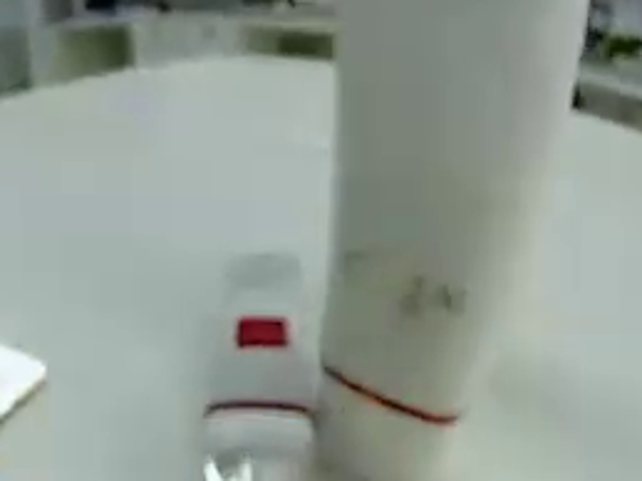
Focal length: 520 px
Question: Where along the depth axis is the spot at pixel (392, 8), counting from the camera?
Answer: 9.5 centimetres

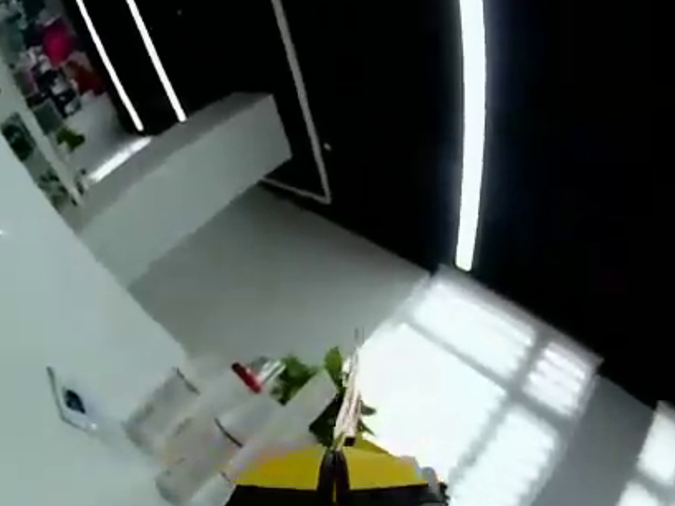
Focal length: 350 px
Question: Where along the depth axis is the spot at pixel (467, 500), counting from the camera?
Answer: 174.6 centimetres

